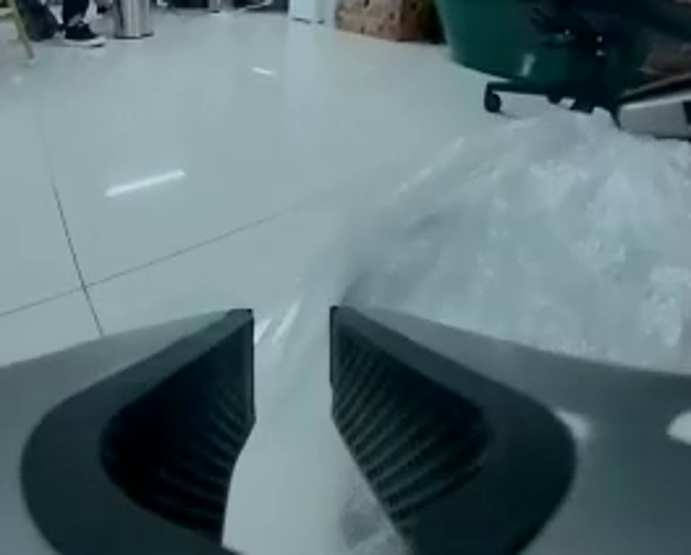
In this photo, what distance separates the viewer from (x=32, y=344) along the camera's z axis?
17.26 inches

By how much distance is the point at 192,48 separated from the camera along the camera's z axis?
1.645 metres

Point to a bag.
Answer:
[553,229]

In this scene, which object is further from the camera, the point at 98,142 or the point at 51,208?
the point at 98,142

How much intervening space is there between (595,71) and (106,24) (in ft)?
9.013

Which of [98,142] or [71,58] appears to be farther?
[71,58]

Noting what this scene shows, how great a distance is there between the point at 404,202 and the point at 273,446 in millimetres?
500

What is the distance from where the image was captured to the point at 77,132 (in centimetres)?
85.5

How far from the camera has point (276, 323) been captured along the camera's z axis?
533mm

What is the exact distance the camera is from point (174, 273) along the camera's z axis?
1.867 ft

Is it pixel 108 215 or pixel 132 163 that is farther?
pixel 132 163

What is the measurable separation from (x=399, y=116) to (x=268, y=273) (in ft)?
2.486

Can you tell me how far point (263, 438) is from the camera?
16.68 inches

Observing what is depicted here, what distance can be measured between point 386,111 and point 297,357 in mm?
898

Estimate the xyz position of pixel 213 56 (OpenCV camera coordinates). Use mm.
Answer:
(-611, -987, 1544)

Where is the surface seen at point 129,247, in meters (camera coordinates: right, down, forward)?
(-0.344, -0.031, 0.593)

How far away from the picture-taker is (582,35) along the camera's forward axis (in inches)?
37.43

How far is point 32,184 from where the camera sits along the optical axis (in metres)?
0.669
